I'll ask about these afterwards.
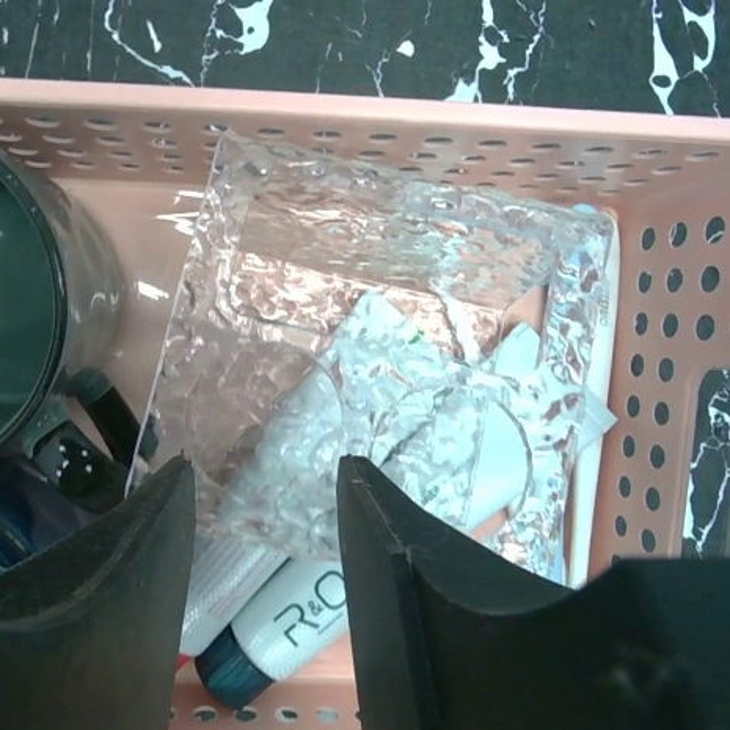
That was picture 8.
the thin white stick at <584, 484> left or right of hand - right
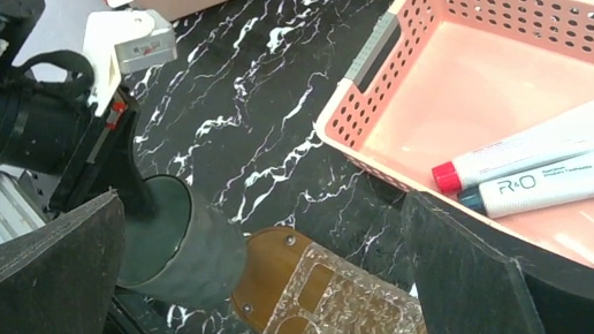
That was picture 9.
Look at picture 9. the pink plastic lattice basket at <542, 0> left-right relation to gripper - right
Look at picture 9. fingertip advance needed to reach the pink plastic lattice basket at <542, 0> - 28.3 centimeters
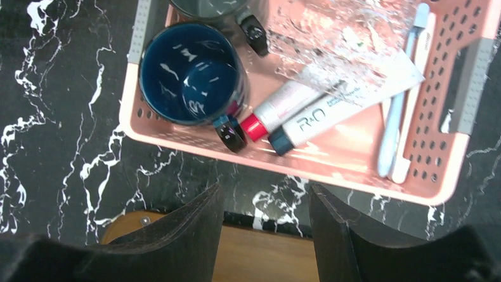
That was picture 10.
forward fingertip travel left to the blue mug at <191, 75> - 18.4 centimeters
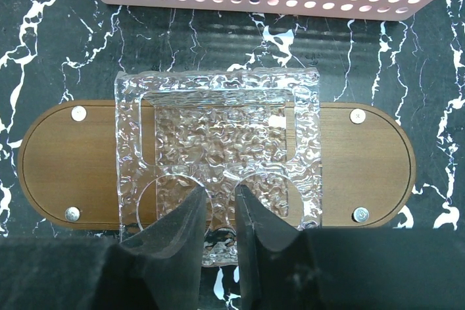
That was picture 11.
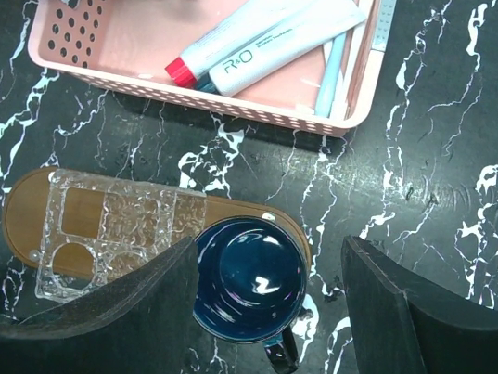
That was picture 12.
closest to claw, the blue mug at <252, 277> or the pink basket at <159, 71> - the blue mug
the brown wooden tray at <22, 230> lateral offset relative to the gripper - left by 24.0 centimeters
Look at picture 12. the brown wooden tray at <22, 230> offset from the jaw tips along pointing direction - 14.5 centimeters
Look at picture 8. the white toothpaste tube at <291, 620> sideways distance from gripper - right by 1.4 centimeters
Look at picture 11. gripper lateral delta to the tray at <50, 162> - left by 12.7 centimeters
